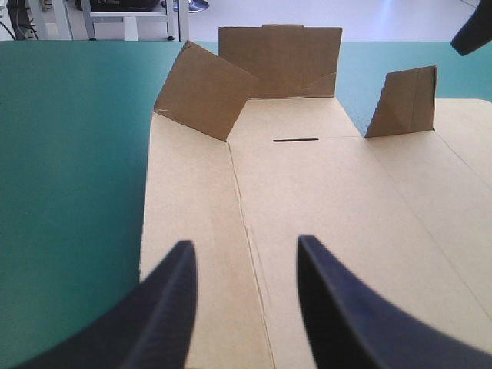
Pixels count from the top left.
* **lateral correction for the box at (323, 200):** right
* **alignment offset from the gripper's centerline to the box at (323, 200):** 9 cm to the right, then 11 cm down
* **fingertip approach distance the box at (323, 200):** 26 cm
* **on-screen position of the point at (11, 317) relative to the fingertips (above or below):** below
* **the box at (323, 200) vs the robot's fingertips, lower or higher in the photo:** higher
